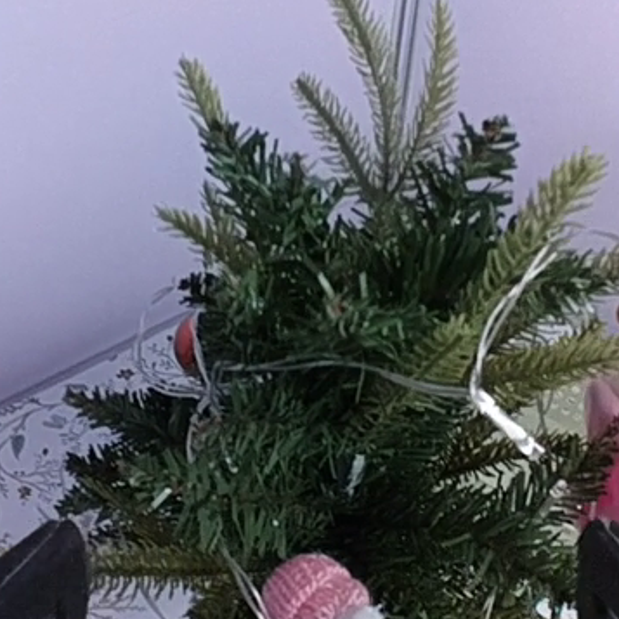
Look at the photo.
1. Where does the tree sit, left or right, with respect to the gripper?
right
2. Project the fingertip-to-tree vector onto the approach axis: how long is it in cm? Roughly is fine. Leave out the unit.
12
